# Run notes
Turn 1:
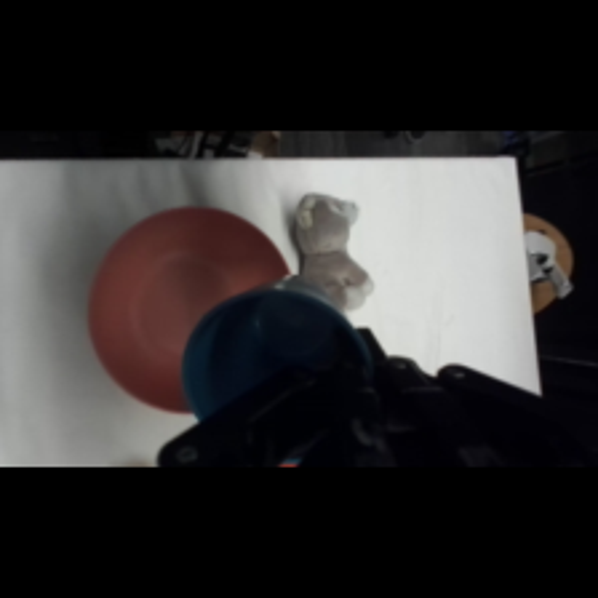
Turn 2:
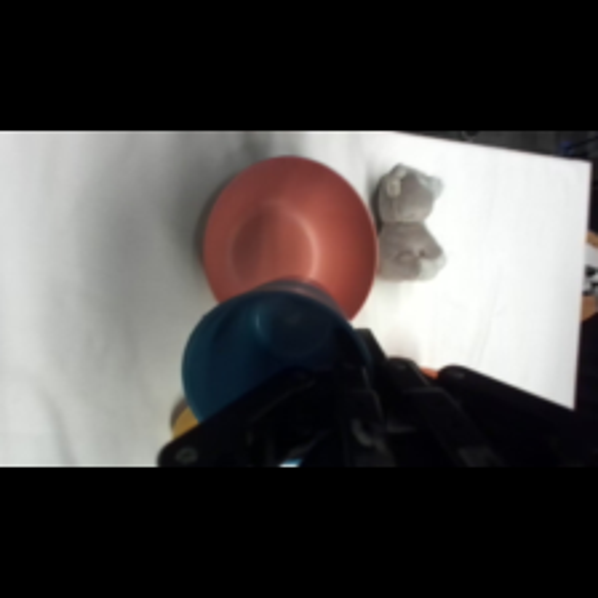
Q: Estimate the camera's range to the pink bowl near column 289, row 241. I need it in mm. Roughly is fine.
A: 354
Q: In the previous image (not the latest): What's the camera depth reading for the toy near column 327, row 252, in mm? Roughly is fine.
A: 348
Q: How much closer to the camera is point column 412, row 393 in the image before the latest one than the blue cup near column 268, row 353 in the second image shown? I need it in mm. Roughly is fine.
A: 101
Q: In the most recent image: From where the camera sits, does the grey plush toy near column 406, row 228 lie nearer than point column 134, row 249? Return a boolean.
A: False
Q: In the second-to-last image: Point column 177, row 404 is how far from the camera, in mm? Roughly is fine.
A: 267
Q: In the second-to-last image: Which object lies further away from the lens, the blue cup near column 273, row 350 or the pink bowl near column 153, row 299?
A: pink bowl
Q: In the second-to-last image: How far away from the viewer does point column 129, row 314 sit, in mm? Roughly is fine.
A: 293
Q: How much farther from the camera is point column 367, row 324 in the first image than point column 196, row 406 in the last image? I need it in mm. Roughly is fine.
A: 290
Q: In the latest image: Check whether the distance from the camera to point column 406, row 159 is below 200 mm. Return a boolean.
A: False
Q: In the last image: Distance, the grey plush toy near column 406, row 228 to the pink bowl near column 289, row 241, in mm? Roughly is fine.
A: 133
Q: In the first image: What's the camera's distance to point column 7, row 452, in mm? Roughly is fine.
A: 260
